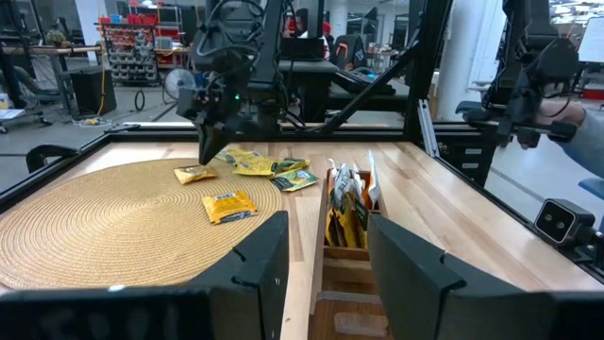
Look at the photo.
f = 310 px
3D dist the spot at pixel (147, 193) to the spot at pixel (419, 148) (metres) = 0.587
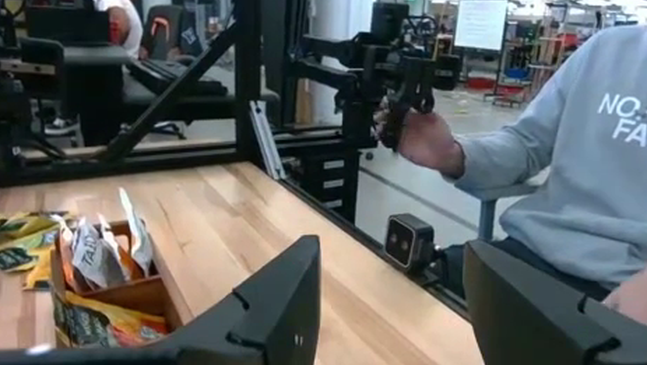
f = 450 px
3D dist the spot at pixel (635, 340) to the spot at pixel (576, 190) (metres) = 0.637
